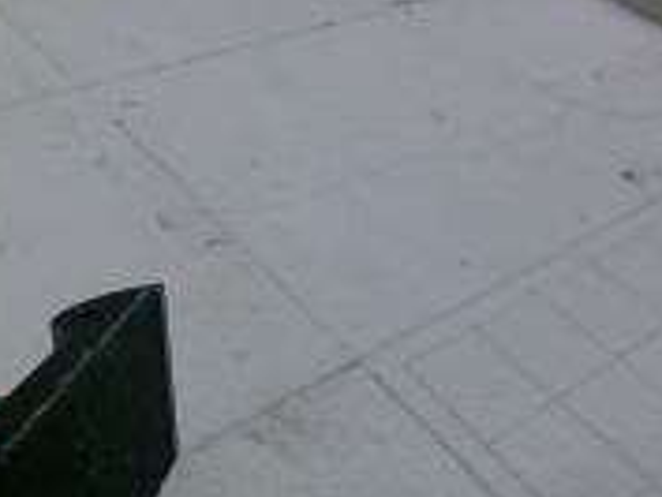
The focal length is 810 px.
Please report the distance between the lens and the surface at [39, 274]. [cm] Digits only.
17.4
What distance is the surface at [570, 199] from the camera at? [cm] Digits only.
20.9
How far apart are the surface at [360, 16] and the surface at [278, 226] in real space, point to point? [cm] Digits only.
12.3
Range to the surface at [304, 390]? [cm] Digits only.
15.4
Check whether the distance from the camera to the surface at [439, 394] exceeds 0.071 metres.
Yes
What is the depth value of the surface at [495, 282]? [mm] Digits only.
182
